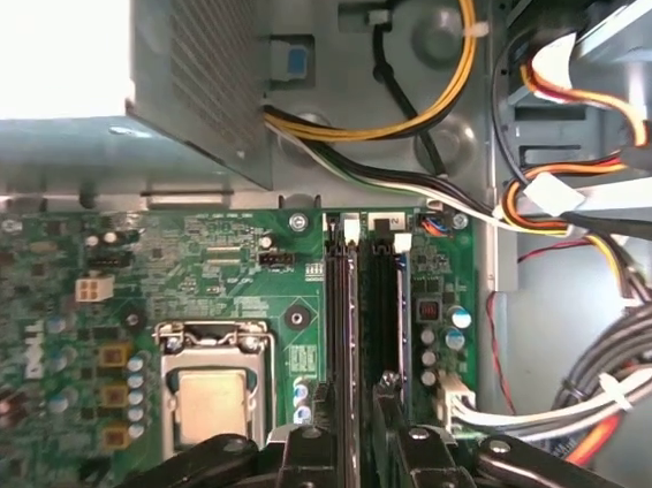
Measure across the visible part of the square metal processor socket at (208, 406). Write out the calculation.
Real size: about 3.1 cm
Opposite edges: (176, 408), (245, 405)
Size in the image = sqrt((245 - 176)^2 + (408 - 405)^2) = 69 px
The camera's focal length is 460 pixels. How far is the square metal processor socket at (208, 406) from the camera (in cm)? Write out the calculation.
Distance from the camera = focal length * real size / size in the image = 460 * 3.1 / 69 = 20.7 cm
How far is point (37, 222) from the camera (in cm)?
20.8
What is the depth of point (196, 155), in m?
0.108
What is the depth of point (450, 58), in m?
0.218
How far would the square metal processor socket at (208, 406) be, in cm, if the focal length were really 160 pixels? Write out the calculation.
Distance from the camera = focal length * real size / size in the image = 160 * 3.1 / 69 = 7.2 cm
